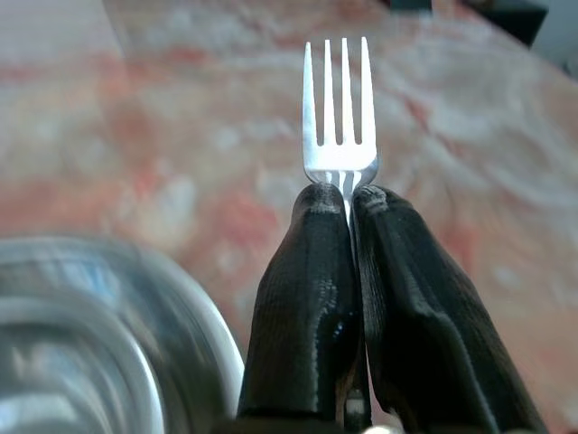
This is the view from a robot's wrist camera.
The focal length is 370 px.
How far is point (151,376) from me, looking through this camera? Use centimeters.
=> approx. 11.3 centimeters
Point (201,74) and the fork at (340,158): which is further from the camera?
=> point (201,74)
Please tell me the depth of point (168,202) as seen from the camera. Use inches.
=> approx. 8.6 inches
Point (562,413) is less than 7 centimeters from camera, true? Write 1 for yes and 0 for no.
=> 0
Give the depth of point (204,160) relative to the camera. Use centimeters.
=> approx. 24.9 centimeters
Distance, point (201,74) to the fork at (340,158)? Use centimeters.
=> approx. 27.7 centimeters
